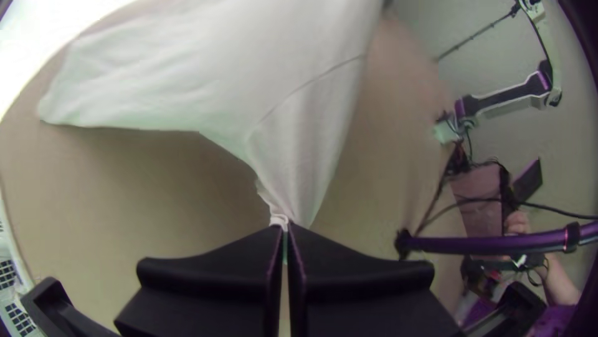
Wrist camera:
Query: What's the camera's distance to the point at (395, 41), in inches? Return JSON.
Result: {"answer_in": 19.4}
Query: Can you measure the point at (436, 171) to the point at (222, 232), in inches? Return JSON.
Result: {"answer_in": 19.6}
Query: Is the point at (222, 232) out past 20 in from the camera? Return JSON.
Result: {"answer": false}
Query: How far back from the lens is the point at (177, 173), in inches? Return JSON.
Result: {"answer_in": 10.0}
